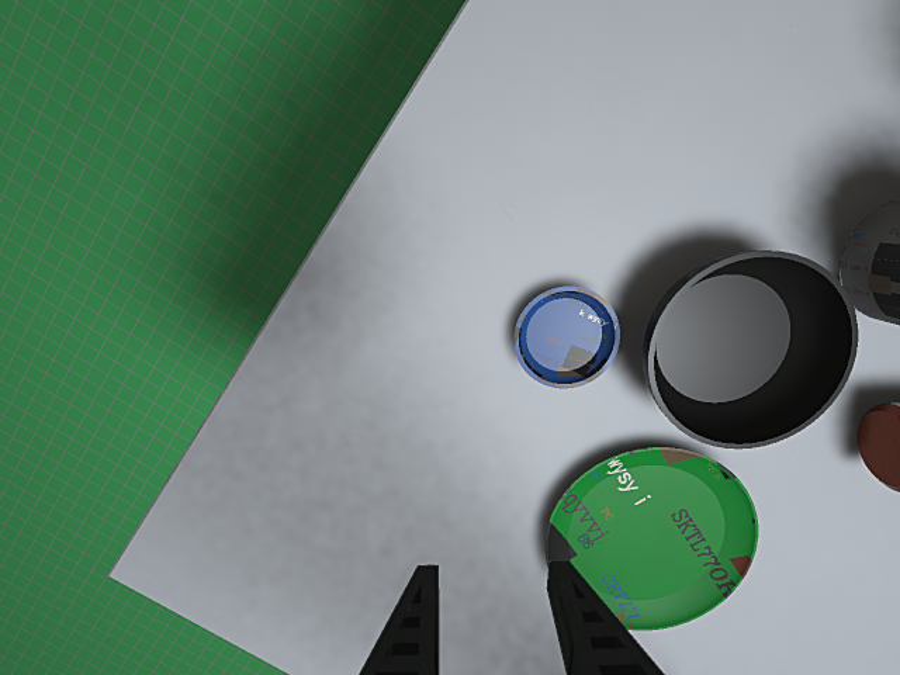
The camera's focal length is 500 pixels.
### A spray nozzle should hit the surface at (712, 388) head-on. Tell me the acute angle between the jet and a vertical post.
0°.

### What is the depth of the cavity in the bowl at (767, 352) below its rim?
0.031 m.

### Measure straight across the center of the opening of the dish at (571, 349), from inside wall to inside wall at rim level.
0.059 m.

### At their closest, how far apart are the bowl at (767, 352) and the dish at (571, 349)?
0.014 m.

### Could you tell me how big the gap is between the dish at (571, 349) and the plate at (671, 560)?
0.053 m.

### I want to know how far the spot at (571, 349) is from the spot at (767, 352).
0.118 m.

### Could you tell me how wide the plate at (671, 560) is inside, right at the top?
0.139 m.

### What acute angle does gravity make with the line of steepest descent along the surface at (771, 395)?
38°.

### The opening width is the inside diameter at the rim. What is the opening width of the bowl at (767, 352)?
0.107 m.

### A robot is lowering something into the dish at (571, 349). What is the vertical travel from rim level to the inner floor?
0.008 m.

